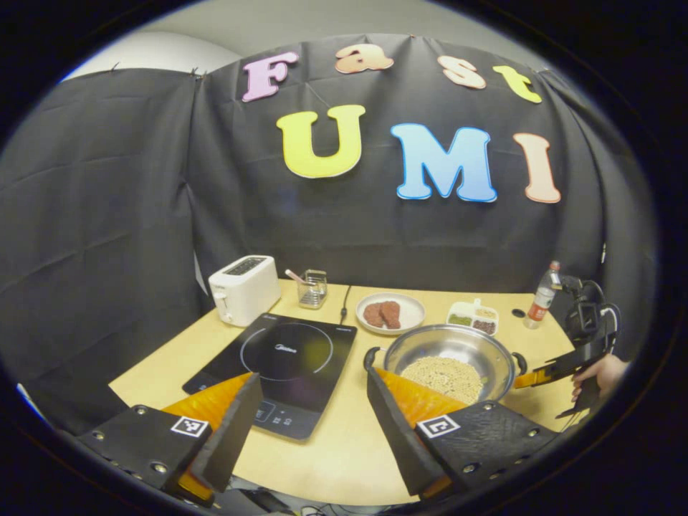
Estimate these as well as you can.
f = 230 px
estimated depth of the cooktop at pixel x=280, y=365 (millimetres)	396
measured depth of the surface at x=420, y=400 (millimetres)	95
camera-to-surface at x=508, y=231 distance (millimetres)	703
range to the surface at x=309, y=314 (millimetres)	680
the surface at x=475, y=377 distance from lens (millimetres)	372
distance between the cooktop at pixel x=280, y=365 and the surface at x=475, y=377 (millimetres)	419
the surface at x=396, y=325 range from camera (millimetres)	583
